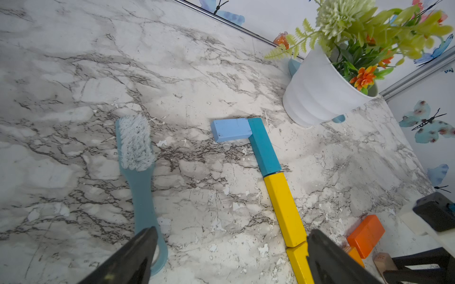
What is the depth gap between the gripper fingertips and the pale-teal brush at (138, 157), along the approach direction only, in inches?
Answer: Approximately 3.5 in.
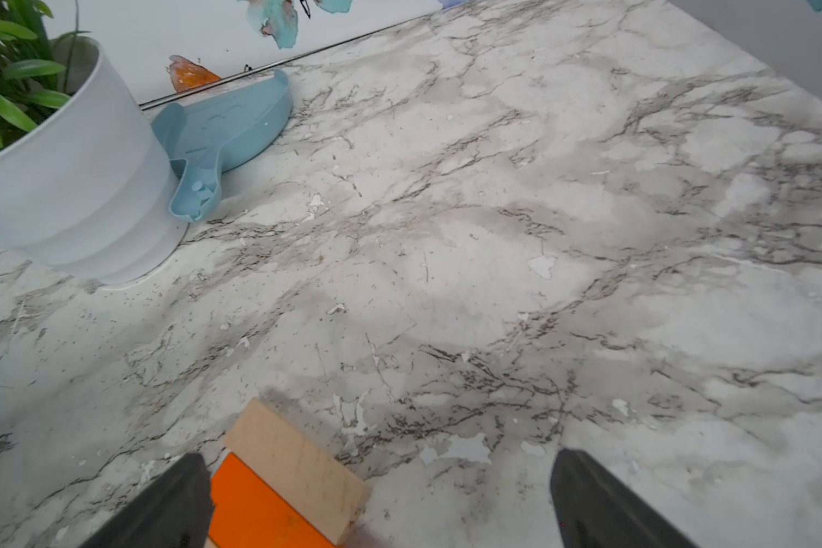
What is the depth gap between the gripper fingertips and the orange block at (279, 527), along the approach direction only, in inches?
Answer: Approximately 1.4 in.
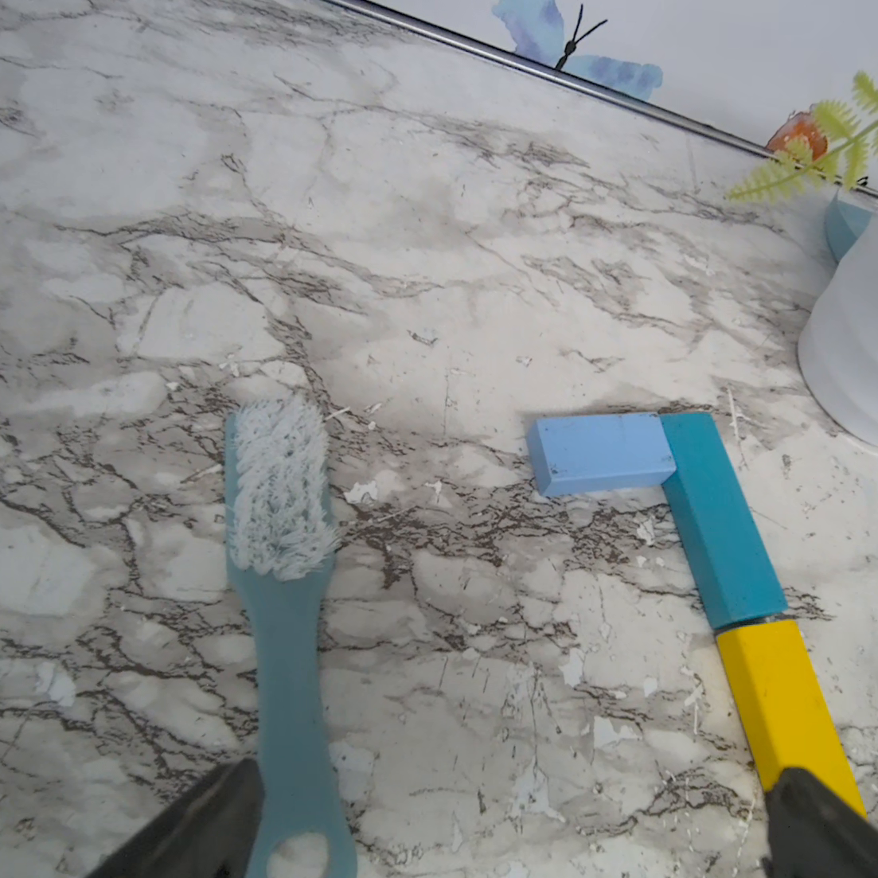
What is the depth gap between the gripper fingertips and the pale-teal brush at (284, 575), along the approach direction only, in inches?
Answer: Approximately 3.3 in.
